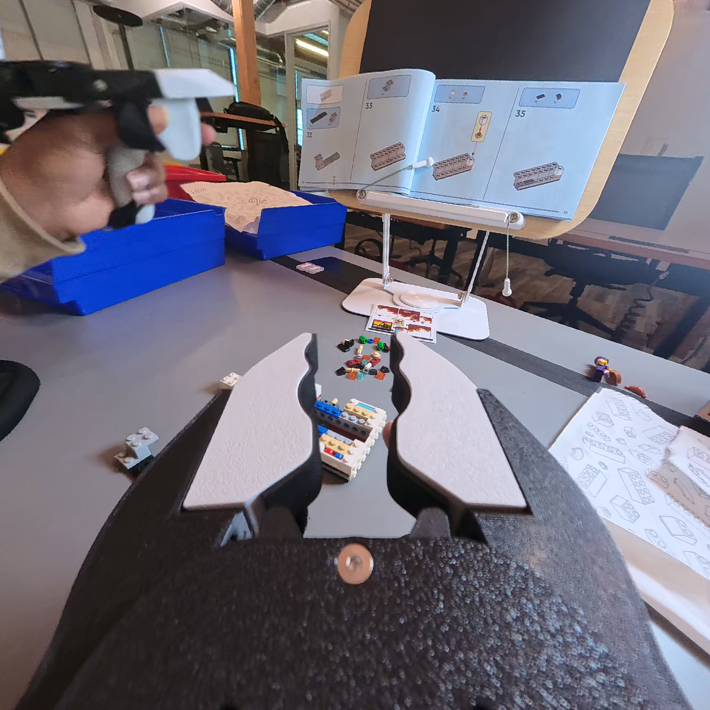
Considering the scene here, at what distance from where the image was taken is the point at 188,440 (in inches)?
3.00

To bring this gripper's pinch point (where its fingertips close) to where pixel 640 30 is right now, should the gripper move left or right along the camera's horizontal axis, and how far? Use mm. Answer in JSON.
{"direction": "right", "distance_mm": 272}

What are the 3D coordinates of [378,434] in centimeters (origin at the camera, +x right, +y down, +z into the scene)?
(2.1, 7.0, 26.2)

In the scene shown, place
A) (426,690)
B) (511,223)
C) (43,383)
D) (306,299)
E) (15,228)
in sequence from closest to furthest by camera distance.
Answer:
(426,690), (15,228), (43,383), (511,223), (306,299)

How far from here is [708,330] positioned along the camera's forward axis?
1396mm

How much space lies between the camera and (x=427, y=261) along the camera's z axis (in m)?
2.84

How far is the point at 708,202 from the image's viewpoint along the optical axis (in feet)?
9.97

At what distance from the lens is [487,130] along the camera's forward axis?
0.34m

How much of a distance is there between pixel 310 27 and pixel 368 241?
4116mm

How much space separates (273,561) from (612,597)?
5.6cm

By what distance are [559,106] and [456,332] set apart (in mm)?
265

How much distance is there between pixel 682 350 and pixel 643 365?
1668 mm

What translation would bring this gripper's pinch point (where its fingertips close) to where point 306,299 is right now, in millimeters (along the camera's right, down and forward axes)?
(-79, -82, 340)

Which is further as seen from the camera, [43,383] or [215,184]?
[215,184]

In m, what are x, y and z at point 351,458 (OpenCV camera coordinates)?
(-0.003, 0.075, 0.216)

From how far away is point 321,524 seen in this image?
0.20 meters

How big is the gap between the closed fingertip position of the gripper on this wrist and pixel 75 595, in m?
0.12

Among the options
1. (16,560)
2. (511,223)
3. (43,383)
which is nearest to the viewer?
(16,560)

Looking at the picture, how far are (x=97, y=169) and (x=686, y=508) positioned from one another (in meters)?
0.52

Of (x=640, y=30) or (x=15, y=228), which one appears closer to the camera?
(x=15, y=228)

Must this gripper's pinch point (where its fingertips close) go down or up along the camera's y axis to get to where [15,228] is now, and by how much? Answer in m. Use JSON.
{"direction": "up", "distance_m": 0.088}

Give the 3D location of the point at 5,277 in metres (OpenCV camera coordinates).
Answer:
(-0.286, -0.063, 0.244)

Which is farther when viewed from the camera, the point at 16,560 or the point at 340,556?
the point at 16,560

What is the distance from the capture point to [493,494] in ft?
0.21

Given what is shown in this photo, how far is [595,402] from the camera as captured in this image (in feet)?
1.01

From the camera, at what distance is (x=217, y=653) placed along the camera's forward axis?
4.1cm

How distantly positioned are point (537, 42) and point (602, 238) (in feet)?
4.26
